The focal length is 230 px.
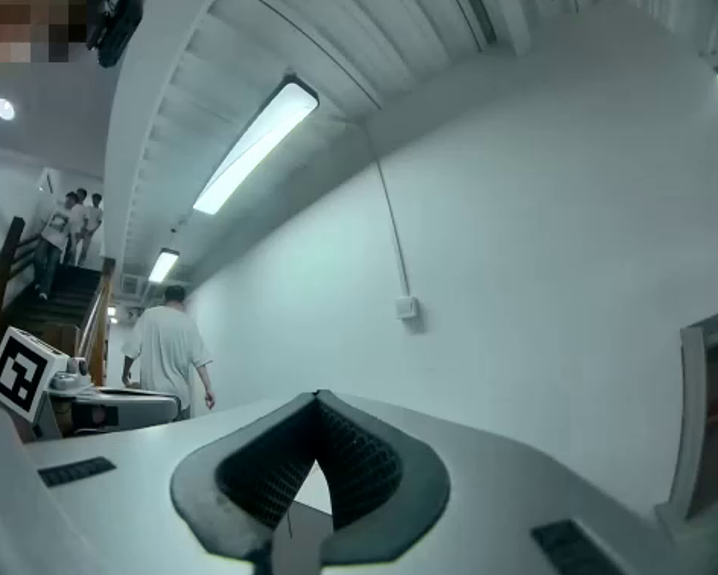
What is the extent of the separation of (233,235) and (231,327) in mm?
955

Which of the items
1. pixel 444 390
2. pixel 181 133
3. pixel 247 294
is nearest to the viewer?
pixel 444 390

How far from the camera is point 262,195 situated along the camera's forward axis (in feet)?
5.790

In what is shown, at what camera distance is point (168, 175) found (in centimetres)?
126.9

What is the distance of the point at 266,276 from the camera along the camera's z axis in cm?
166.0

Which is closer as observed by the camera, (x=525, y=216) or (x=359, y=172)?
(x=525, y=216)

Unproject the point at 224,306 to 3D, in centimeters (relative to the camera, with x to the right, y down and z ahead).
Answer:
(-133.4, 19.9, 204.5)

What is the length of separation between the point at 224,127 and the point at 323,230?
928 millimetres

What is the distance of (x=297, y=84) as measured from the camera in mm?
740

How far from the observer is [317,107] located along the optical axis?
2.846 ft

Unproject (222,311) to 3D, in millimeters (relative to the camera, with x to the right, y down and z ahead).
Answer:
(-1361, 248, 2058)

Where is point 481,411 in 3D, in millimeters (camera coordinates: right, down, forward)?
(475, 463, 790)

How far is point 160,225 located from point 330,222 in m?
1.869

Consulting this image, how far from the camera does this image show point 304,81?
3.223 ft

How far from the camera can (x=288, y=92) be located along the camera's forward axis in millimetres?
762

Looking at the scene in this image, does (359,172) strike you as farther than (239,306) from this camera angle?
No

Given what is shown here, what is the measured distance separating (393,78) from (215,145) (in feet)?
3.924

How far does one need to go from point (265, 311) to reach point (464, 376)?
1361mm

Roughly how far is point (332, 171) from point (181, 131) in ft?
3.369

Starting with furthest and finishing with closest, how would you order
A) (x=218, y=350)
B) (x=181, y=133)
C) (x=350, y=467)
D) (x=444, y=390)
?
1. (x=218, y=350)
2. (x=181, y=133)
3. (x=444, y=390)
4. (x=350, y=467)

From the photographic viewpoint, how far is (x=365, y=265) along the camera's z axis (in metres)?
1.167

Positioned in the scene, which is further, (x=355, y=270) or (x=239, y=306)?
(x=239, y=306)

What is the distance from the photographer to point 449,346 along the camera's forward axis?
90.0cm
